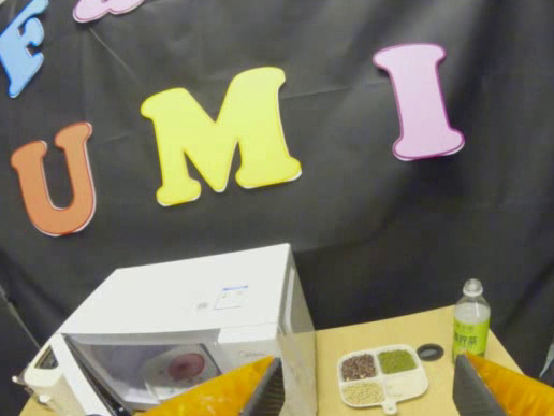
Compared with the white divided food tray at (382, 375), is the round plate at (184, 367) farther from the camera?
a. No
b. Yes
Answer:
b
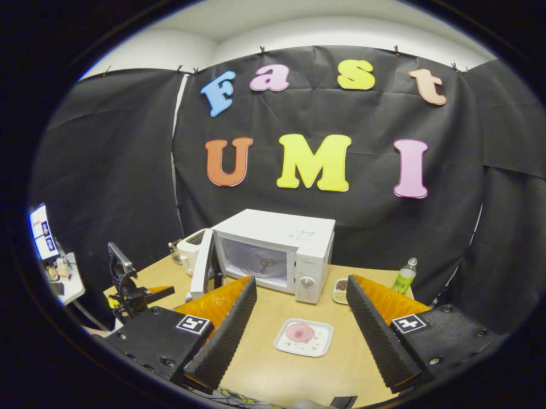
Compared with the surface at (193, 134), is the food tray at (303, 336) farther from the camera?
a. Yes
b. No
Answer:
b
